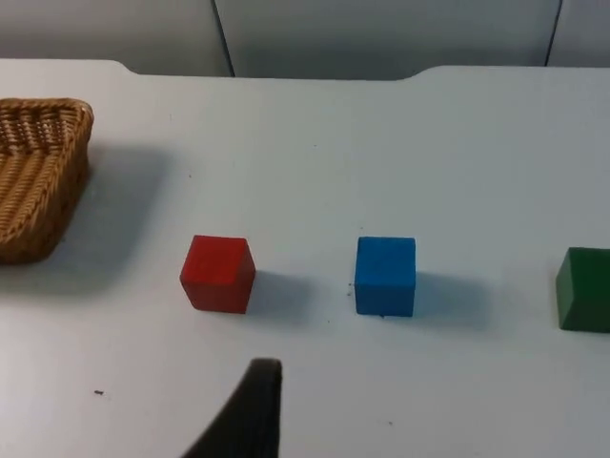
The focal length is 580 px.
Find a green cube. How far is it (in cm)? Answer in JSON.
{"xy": [583, 289], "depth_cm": 44.7}
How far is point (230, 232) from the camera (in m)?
0.589
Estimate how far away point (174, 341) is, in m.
0.520
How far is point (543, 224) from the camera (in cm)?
54.7
